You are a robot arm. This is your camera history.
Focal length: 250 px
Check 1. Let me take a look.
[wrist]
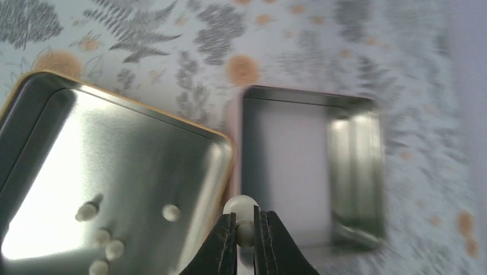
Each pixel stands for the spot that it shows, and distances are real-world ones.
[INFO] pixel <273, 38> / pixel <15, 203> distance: 328mm
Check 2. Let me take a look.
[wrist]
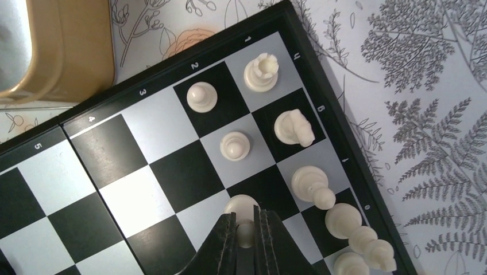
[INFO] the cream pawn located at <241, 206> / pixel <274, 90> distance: 64mm
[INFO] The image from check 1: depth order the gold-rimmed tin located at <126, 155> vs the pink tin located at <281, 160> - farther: The pink tin
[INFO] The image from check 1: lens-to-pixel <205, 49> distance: 294mm
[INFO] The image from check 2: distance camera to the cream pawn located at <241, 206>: 111mm
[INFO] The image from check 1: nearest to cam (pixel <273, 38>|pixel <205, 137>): Pixel <205, 137>
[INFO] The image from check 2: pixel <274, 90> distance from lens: 134mm
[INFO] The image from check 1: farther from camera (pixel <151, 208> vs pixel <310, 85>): Pixel <310, 85>
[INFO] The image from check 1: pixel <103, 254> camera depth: 237mm
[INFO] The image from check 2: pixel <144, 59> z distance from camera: 147mm
